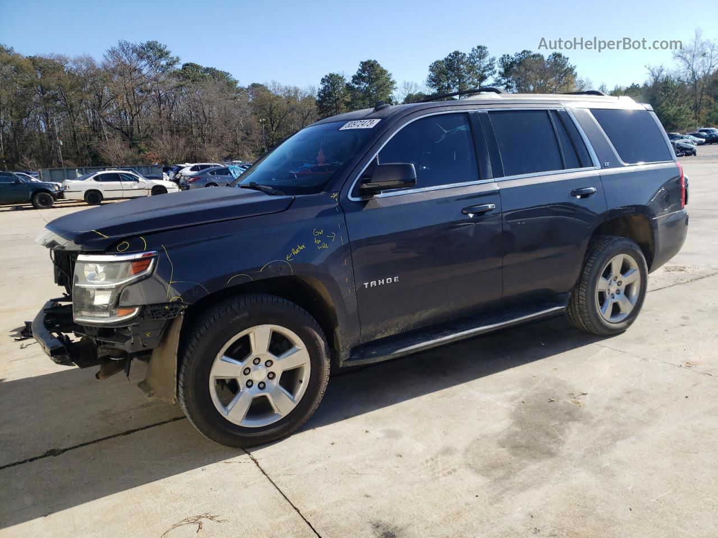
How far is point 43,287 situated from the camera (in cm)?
742

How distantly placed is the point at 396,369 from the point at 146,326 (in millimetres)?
2078

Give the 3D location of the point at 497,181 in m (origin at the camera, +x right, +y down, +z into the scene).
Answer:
(1.00, -0.63, 3.84)

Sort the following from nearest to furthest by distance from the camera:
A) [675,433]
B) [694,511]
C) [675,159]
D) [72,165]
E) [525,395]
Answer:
[694,511] → [675,433] → [525,395] → [675,159] → [72,165]

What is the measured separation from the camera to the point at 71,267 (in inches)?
126

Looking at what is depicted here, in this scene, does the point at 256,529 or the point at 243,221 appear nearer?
the point at 256,529

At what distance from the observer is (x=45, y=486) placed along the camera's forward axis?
2828 millimetres

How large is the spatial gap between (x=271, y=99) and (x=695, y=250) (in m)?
70.5

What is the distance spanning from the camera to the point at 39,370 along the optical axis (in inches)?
174

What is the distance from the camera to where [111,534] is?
2.43 meters

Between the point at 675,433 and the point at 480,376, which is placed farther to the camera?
the point at 480,376

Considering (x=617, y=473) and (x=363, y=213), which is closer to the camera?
(x=617, y=473)

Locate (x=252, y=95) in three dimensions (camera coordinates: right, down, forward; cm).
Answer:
(-1580, -2563, 7858)

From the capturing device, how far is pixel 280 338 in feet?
10.4

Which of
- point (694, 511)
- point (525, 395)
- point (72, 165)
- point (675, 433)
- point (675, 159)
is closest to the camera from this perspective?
point (694, 511)

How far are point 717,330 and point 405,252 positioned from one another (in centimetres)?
328

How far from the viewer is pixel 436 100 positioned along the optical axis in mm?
4089

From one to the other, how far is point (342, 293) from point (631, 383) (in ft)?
7.29

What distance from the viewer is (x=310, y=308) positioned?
11.1 feet

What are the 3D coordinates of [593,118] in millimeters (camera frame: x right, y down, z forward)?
(1997, -1286, 4529)

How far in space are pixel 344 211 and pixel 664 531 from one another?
226 cm

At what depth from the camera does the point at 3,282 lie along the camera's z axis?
7833 millimetres

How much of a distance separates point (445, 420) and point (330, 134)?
2150 mm
